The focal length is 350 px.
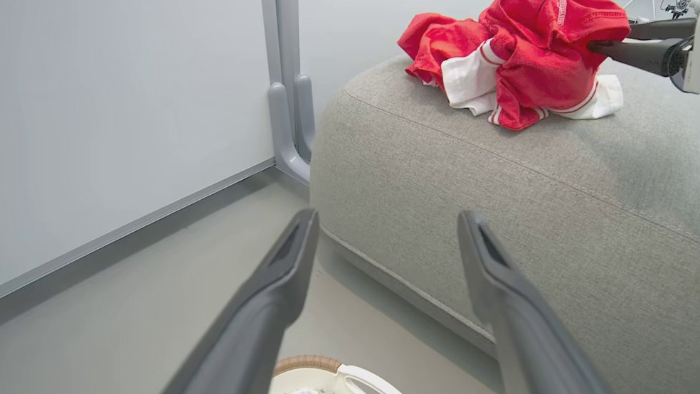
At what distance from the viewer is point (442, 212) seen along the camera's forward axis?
15.41 inches

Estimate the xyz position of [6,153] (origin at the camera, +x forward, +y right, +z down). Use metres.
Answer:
(0.449, -0.431, -0.054)

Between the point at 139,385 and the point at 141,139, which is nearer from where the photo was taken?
the point at 139,385

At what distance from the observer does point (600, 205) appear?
305 millimetres

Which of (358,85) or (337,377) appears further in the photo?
(358,85)

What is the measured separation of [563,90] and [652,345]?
26.4 centimetres

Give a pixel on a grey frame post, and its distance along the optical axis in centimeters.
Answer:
(285,99), 73.7 centimeters

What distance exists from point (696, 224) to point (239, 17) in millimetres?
681

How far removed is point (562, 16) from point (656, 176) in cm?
17.8

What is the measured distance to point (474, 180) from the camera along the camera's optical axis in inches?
14.37

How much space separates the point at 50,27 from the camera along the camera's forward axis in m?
0.439

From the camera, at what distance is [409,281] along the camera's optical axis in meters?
0.473

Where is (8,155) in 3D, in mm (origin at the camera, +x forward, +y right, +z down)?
(451, -431, -53)

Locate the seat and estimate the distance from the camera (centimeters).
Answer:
(562, 227), 31.8 centimeters

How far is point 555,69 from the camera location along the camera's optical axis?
12.40 inches

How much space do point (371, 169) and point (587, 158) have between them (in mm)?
239

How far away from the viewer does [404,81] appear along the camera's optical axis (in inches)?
18.01

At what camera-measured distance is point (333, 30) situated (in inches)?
30.76

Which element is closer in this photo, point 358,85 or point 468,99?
point 468,99
